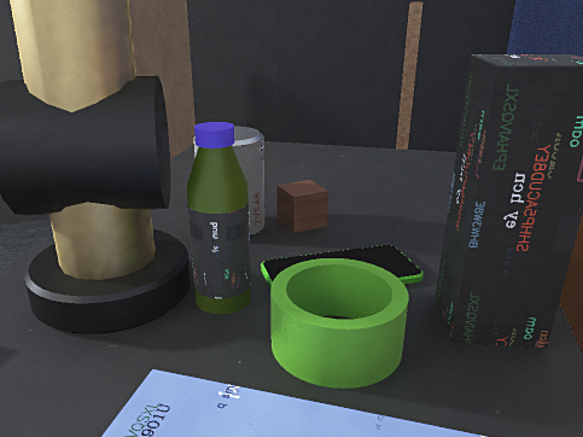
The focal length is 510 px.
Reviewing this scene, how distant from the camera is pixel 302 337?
34.0 cm

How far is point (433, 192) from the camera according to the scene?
27.55 inches

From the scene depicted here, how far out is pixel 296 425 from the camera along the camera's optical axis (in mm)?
295

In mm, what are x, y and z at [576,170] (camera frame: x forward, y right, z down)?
(338, 180, -30)

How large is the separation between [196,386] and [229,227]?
0.13 meters

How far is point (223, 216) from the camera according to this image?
393 millimetres

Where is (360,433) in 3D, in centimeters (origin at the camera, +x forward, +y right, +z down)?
(29.0, 3.9, 12.2)

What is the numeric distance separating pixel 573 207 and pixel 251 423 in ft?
0.81

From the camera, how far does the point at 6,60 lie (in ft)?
7.12

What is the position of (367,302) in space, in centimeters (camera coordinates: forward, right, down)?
(40.9, 6.0, 6.6)

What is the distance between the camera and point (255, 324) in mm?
414

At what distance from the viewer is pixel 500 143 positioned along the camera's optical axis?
33.4 cm

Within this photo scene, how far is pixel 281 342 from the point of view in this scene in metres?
0.36

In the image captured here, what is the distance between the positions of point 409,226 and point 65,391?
1.317 feet

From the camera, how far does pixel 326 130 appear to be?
2.86m
